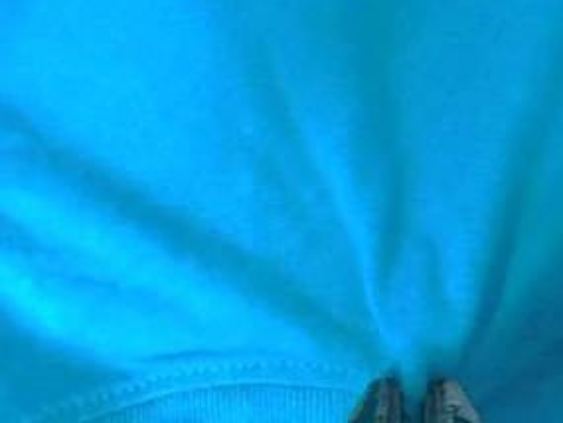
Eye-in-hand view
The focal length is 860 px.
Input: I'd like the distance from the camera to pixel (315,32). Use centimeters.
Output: The depth is 14.4 centimeters.
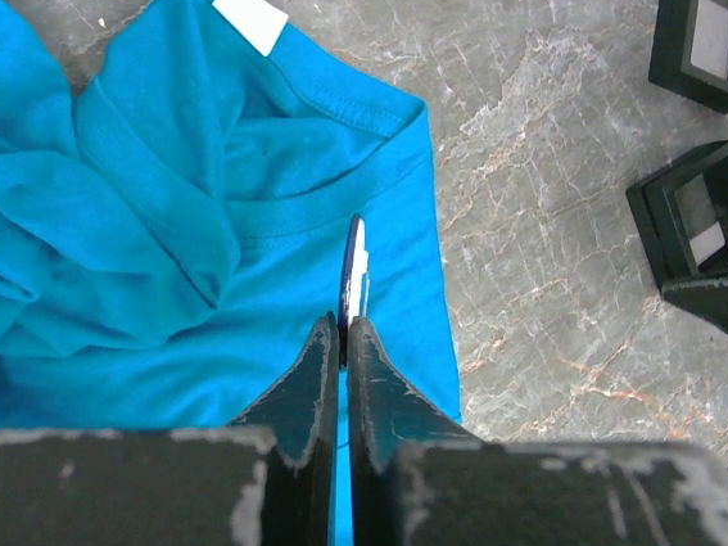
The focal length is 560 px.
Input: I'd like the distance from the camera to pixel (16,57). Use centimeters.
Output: The depth is 15.0 centimeters.
